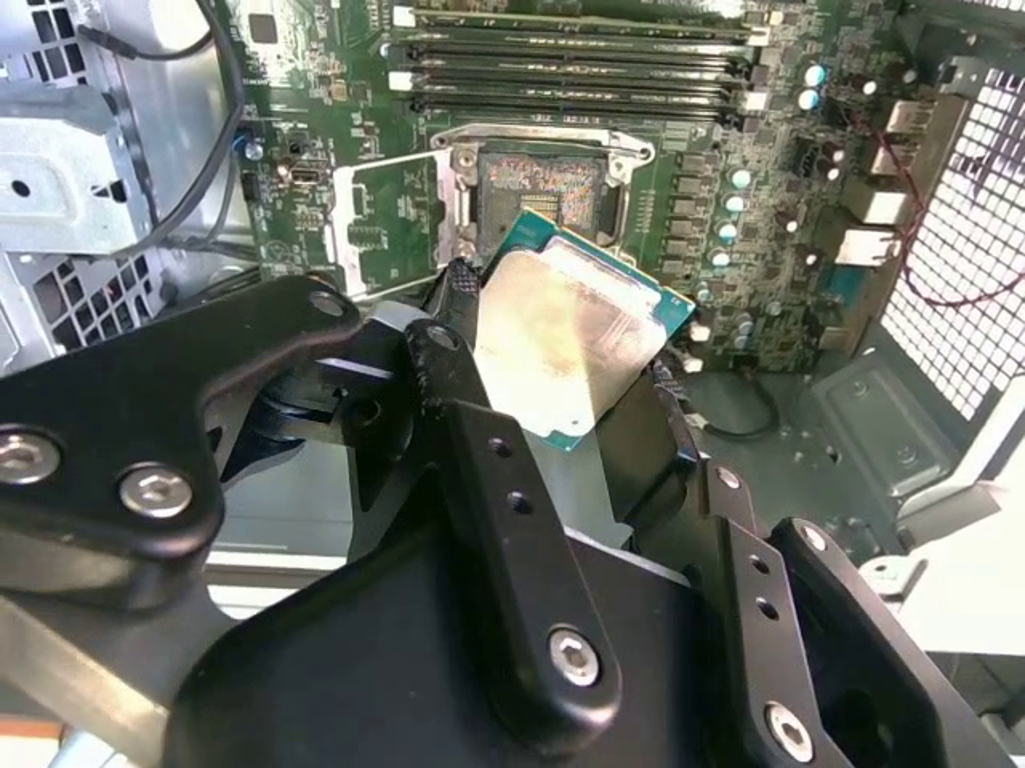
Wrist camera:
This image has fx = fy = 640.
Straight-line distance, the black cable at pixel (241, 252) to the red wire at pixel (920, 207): 0.33 meters.
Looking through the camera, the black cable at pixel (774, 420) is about 0.33 meters away.
